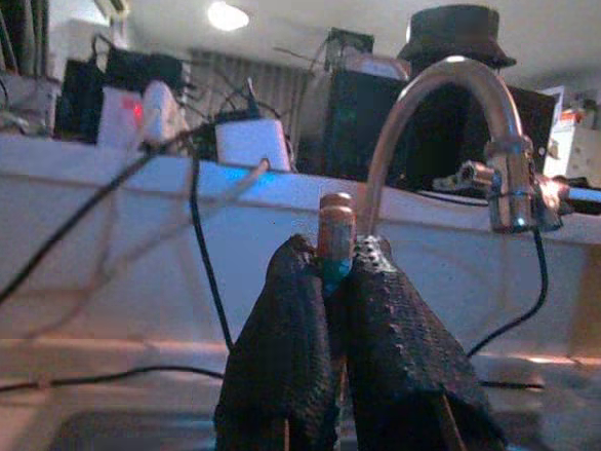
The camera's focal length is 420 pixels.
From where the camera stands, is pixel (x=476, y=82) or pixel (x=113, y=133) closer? Pixel (x=476, y=82)
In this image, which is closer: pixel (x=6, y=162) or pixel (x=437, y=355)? Pixel (x=437, y=355)
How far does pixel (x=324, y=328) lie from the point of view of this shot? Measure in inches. 2.7 inches
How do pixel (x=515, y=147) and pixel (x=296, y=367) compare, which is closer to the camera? Pixel (x=296, y=367)
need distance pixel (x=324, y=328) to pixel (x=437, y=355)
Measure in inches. 0.7 inches
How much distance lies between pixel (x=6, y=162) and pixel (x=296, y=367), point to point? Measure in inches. 15.9 inches
